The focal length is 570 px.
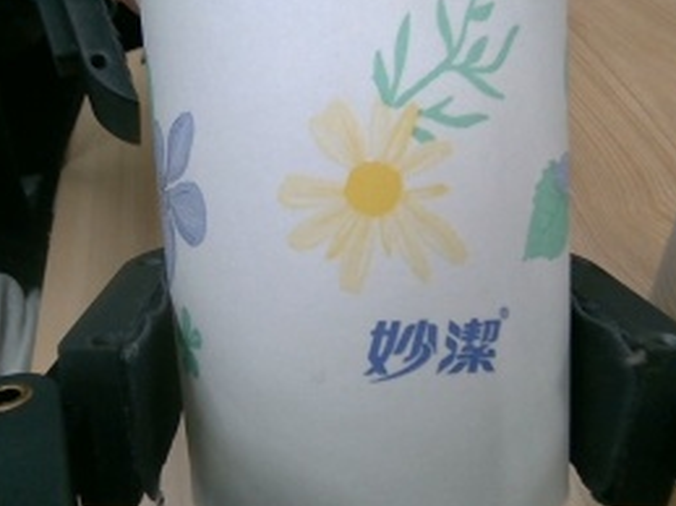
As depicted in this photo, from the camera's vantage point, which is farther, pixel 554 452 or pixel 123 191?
pixel 123 191

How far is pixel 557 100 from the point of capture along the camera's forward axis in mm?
69

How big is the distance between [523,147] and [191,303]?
0.04 m

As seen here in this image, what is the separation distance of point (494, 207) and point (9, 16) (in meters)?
0.32

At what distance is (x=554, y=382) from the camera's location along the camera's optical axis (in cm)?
7.5

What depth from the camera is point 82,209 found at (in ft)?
1.14

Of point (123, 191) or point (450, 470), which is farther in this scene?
point (123, 191)

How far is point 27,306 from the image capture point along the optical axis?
1.075 feet

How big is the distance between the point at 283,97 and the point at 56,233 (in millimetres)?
322

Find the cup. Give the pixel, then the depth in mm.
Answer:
[361, 228], 63 mm

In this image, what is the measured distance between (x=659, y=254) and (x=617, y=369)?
0.20m

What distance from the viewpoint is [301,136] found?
0.06 meters

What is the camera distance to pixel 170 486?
8.64 inches

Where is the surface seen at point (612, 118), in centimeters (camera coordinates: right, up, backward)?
(14.2, 7.0, -30.1)

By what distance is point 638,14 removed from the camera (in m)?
0.35

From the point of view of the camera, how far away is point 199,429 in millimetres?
77

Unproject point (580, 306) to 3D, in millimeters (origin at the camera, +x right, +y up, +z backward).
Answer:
(33, -7, -80)
